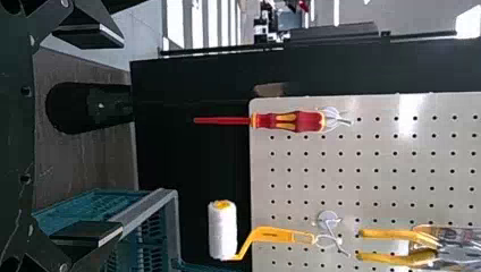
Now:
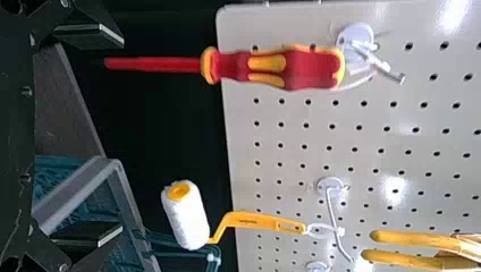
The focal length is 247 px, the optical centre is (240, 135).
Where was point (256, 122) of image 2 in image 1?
[272, 169]
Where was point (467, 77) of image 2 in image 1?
[395, 136]
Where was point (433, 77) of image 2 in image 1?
[377, 136]
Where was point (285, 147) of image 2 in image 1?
[292, 188]
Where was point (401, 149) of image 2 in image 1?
[370, 185]
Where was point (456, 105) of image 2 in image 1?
[395, 153]
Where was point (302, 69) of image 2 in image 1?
[304, 120]
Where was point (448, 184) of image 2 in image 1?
[408, 212]
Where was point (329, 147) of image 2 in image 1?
[323, 186]
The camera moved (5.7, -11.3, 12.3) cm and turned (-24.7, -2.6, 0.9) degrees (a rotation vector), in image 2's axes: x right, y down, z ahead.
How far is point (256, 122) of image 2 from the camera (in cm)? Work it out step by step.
In image 1: (272, 169)
Lens distortion: small
Without the rotation = (272, 169) rotated by (24.7, 2.6, -0.9) degrees = (285, 59)
Disparity in y = 59 - 122 = -63 px
Pixels from centre = 59 - 135 = -76 px
Depth = (focal length · move down - pixels from centre · move ahead) / disparity = (247 · (-11.3) - (-76) · 12.3) / (-63) = (-2791.1 - (-934.8)) / (-63) = -1856.3 / (-63) = 29.5 cm
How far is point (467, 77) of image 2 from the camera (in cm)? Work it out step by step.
In image 1: (395, 136)
Lens distortion: small
Without the rotation = (395, 136) rotated by (24.7, 2.6, -0.9) degrees = (427, 18)
Disparity in y = 18 - 77 = -59 px
Pixels from centre = 18 - 135 = -117 px
Depth = (focal length · move down - pixels from centre · move ahead) / disparity = (247 · (-11.3) - (-117) · 12.3) / (-59) = (-2791.1 - (-1439.1)) / (-59) = -1352 / (-59) = 22.9 cm
